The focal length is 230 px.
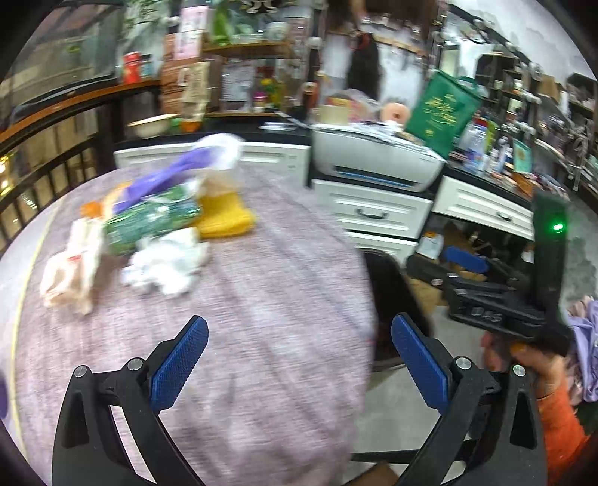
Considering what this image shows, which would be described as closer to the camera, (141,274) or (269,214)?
(141,274)

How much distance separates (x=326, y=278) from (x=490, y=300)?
16.3cm

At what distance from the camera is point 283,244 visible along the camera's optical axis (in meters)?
0.275

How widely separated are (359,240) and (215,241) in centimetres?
63.8

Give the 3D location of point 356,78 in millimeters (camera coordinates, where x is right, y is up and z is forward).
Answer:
(236, 717, 732)

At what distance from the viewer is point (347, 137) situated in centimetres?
56.5

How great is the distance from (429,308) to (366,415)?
0.579 metres

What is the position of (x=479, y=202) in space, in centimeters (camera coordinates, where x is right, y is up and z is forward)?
(68.5, 18.7, 66.5)

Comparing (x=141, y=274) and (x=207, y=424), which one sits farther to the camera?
(x=141, y=274)

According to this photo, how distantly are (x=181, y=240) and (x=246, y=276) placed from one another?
7.9 cm

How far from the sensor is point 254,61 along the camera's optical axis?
62.2cm

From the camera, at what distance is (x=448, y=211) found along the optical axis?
71.4cm

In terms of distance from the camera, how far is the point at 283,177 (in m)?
0.434

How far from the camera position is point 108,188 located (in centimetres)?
37.5

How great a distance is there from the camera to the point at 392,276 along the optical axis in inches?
20.50

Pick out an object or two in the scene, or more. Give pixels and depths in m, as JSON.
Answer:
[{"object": "dark brown plastic bin", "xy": [396, 295], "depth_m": 0.502}, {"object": "crumpled white tissue", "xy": [165, 264], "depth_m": 0.192}, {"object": "purple-clothed counter", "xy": [262, 299], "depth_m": 0.210}]

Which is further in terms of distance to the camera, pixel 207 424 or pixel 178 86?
pixel 178 86

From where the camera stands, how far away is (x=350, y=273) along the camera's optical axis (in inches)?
9.76
